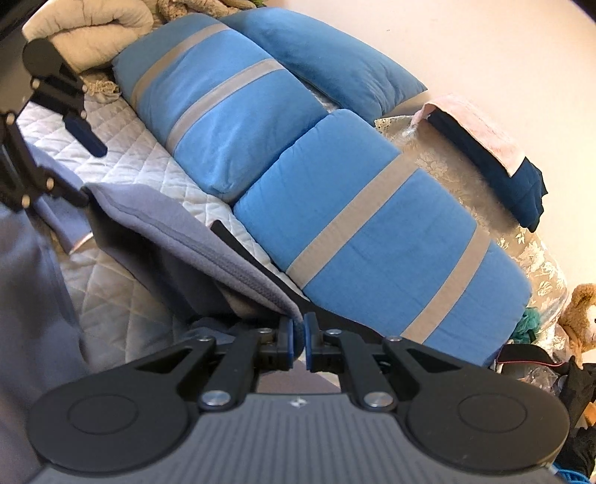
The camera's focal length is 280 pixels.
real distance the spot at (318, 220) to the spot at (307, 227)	2 centimetres
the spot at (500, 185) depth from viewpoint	47 centimetres
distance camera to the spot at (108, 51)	46 centimetres
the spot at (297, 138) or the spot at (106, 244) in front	The spot at (106, 244)
